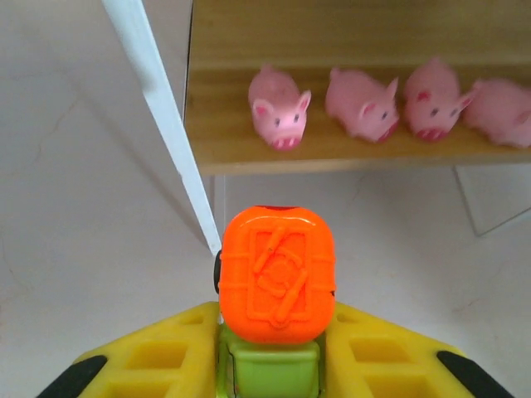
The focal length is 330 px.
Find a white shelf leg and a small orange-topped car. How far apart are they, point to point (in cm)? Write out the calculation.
White shelf leg: pixel (128, 16), depth ≈ 10.2 cm
Small orange-topped car: pixel (277, 279), depth ≈ 6.9 cm
Difference across the image ≈ 8.7 cm
Depth difference = 10.2 − 6.9 = 3.3 cm
Total distance = √(difference across the image² + depth difference²) = √(8.7² + 3.3²) = 9.3 cm
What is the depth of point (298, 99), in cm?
18.3
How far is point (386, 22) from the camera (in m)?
0.25
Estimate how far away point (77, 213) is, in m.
0.35
